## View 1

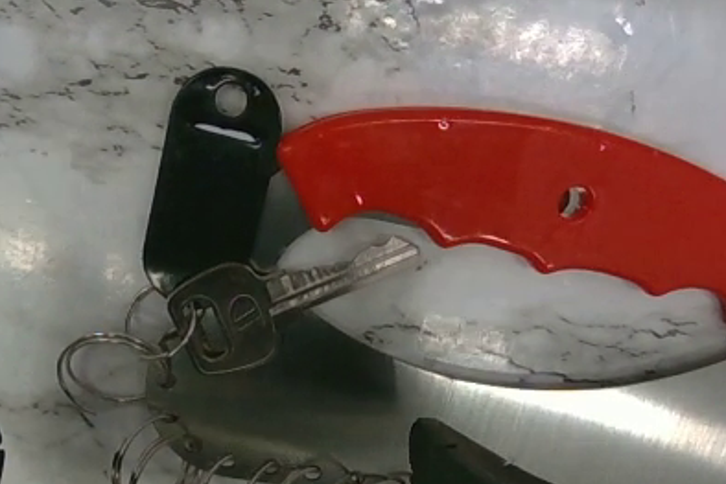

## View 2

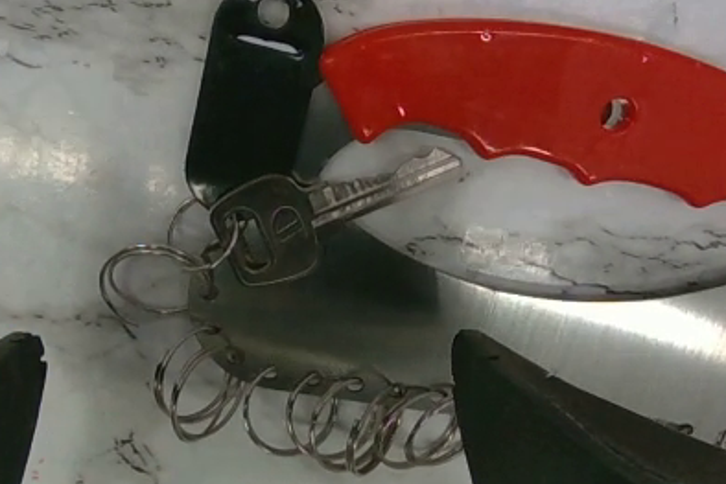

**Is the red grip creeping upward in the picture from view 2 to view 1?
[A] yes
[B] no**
[B] no

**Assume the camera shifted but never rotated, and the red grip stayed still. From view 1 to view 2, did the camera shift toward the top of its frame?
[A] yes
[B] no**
[B] no

